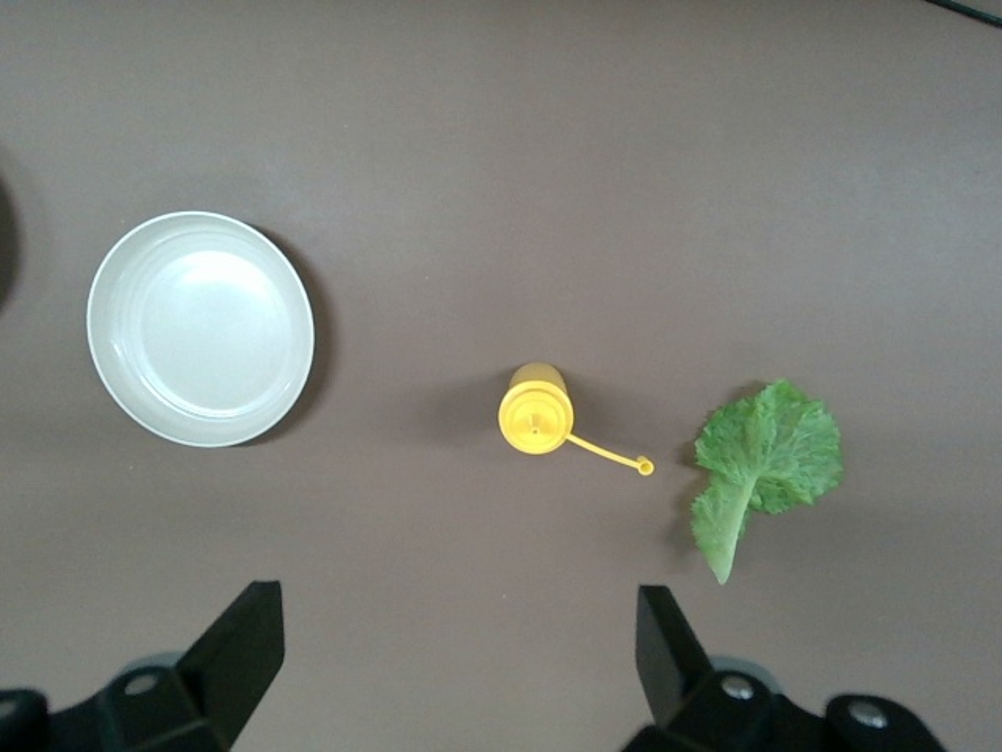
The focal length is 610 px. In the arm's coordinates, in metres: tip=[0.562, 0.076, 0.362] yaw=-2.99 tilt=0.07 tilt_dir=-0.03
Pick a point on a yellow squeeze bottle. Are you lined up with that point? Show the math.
Yellow squeeze bottle: pixel (537, 411)
Going straight down, the gripper lands at: (508, 439)
Error right in the image ≈ 0.019 m
Error up in the image ≈ 0.018 m
Image right, in the arm's axes = (cos(yaw), sin(yaw)) = (cos(-2.99), sin(-2.99)) = (-0.989, -0.151)
Image up, in the arm's axes = (-sin(yaw), cos(yaw)) = (0.151, -0.989)
Move = error right × image right + error up × image up = 0.019 × (-0.989, -0.151) + 0.018 × (0.151, -0.989) = (-0.016, -0.021) m
New position = tip + move = (0.562, 0.076) + (-0.016, -0.021) = (0.546, 0.055) m
Distance to move = √((-0.016)² + (-0.021)²) = 0.026 m
Lined up (within 0.02 m)? 0.026 ≥ 0.02, so no
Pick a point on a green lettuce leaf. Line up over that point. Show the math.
Green lettuce leaf: pixel (771, 453)
Going straight down, the gripper lands at: (508, 439)
Error right in the image ≈ 0.210 m
Error up in the image ≈ -0.038 m
Image right, in the arm's axes = (cos(yaw), sin(yaw)) = (cos(-2.99), sin(-2.99)) = (-0.989, -0.151)
Image up, in the arm's axes = (-sin(yaw), cos(yaw)) = (0.151, -0.989)
Move = error right × image right + error up × image up = 0.210 × (-0.989, -0.151) + (-0.038) × (0.151, -0.989) = (-0.213, 0.006) m
New position = tip + move = (0.562, 0.076) + (-0.213, 0.006) = (0.349, 0.082) m
Distance to move = √((-0.213)² + 0.006²) = 0.213 m
Already lined up (within 0.02 m)? 0.213 ≥ 0.02, so no
